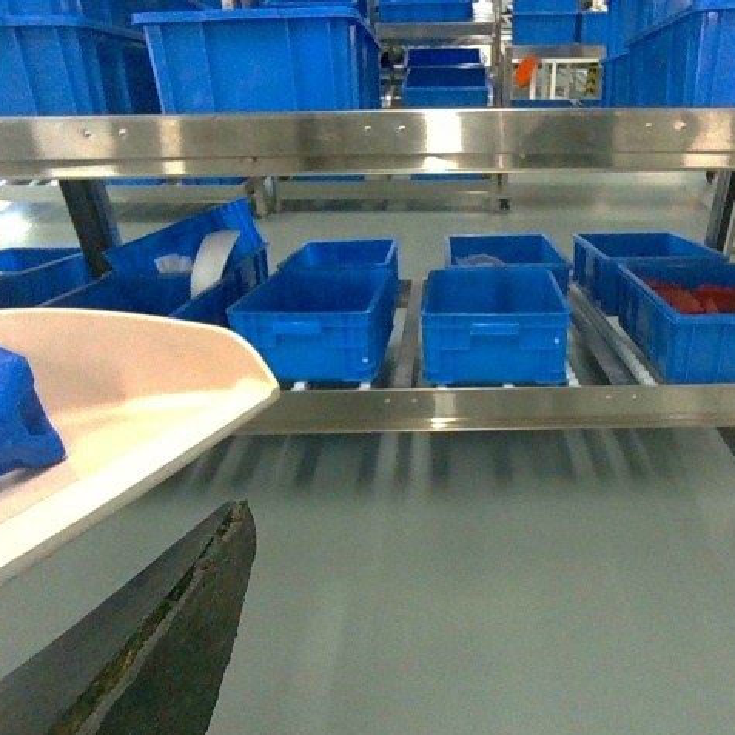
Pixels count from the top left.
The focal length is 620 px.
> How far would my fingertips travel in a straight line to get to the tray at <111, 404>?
Estimated at 25.9 cm.
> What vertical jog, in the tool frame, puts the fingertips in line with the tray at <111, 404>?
It's 8.8 cm down.
